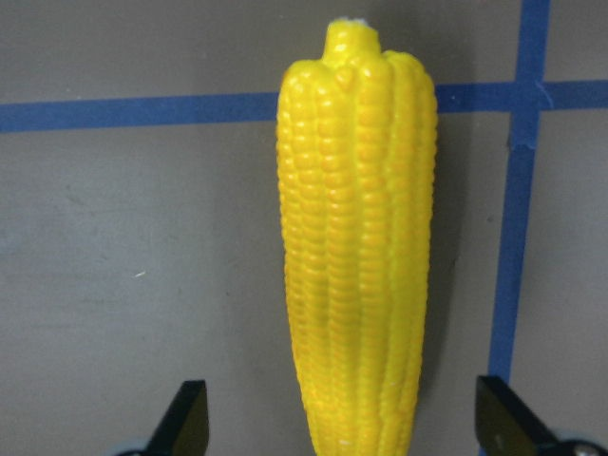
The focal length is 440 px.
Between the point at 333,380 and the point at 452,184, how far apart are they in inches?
3.32

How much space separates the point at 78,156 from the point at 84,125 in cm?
1.2

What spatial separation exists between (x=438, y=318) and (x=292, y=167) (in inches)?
3.93

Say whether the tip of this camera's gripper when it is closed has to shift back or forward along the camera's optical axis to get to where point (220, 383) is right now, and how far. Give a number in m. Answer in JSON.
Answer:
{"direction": "forward", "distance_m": 0.033}

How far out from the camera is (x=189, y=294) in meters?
0.181

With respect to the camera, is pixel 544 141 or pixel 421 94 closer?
pixel 421 94

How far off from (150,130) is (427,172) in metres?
0.100

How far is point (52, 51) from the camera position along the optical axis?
0.153 metres

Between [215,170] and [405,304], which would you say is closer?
[405,304]

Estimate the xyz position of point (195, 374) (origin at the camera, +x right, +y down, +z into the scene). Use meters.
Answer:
(-0.048, 0.063, 0.192)

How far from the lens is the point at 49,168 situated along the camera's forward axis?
166 millimetres

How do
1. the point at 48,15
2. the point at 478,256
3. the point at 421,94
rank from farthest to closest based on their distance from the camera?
the point at 478,256 → the point at 48,15 → the point at 421,94

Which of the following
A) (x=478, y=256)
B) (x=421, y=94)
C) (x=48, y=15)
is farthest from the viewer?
(x=478, y=256)

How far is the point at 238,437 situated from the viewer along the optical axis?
203 millimetres

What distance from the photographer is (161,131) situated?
0.162m

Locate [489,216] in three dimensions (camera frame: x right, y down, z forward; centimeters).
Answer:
(7.2, -0.5, 17.1)

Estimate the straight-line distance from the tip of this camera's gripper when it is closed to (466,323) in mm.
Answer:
64

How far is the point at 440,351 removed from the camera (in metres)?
0.189

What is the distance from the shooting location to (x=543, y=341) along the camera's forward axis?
188 millimetres

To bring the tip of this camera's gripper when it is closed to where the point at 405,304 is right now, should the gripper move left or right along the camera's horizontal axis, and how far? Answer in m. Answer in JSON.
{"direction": "right", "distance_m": 0.018}

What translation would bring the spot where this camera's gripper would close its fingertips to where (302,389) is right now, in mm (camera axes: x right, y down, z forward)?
(-13, -1, -3)

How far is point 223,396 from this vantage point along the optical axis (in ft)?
0.642

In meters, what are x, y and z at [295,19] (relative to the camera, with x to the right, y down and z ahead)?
(-0.003, -0.072, 0.151)

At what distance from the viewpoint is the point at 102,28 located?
15.1 cm

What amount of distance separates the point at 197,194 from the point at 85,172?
43mm

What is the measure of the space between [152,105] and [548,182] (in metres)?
0.150
